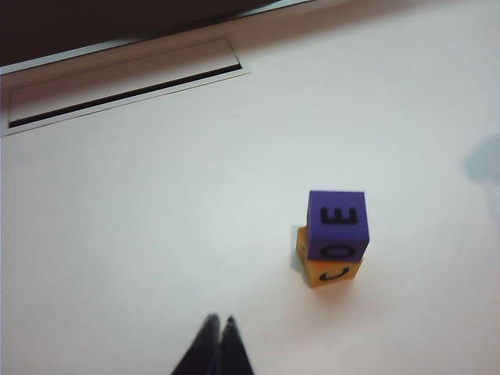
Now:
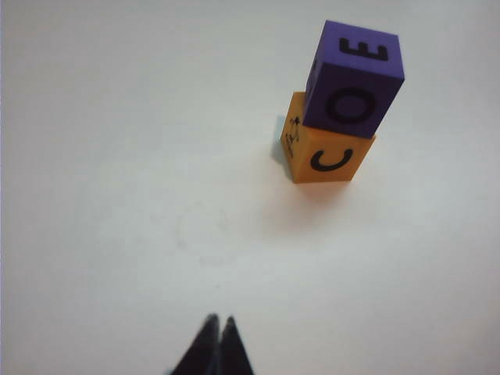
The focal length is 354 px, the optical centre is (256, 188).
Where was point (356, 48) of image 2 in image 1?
[333, 215]
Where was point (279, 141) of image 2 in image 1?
[295, 251]
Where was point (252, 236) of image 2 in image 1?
[286, 341]
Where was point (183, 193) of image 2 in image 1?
[233, 312]
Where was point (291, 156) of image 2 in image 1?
[306, 268]
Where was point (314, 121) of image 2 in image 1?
[315, 257]
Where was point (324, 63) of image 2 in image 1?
[311, 237]
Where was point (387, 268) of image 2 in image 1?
[386, 352]
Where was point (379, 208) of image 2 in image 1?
[377, 300]
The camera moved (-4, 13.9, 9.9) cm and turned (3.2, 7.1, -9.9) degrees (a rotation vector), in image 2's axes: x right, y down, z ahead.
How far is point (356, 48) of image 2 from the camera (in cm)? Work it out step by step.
Match in image 1: (333, 215)
Lens distortion: small
Corrected for the turn = (333, 215) rotated by (-3.2, -7.1, 9.9) degrees = (281, 243)
Parallax in y = 243 - 48 = 195 px
Pixels from centre = 243 - 188 = 55 px
Depth = (focal length * move down - pixels from centre * move ahead) / parallax = (354 * 13.9 - 55 * 9.9) / 195 = (4920.6 - 544.5) / 195 = 4376.1 / 195 = 22.4 cm
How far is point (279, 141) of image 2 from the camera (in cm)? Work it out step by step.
Match in image 1: (295, 251)
Lens distortion: small
Corrected for the turn = (295, 251) rotated by (-3.2, -7.1, 9.9) degrees = (238, 273)
Parallax in y = 273 - 141 = 132 px
Pixels from centre = 273 - 188 = 85 px
Depth = (focal length * move down - pixels from centre * move ahead) / parallax = (354 * 13.9 - 85 * 9.9) / 132 = (4920.6 - 841.5) / 132 = 4079.1 / 132 = 30.9 cm
